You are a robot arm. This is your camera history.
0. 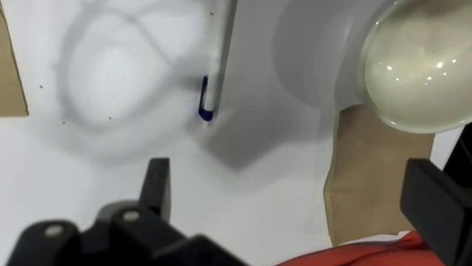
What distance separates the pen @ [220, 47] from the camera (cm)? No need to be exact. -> 39 cm
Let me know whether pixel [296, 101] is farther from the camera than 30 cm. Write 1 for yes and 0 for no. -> 1
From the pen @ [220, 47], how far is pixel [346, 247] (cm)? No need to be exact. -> 29 cm
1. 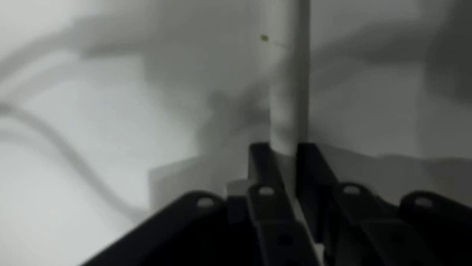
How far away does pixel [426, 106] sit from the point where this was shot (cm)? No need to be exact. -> 17 cm
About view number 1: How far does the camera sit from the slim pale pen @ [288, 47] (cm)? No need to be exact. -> 15 cm
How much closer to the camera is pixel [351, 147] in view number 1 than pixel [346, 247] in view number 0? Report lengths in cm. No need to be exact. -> 35 cm
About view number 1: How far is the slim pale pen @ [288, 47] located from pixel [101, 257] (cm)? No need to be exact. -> 9 cm
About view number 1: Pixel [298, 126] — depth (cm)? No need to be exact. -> 16 cm
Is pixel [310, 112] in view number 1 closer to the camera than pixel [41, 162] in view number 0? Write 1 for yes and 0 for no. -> 1
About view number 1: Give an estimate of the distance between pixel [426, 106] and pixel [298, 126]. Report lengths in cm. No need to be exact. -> 5 cm
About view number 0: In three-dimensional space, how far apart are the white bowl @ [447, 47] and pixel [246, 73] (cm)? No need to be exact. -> 18 cm
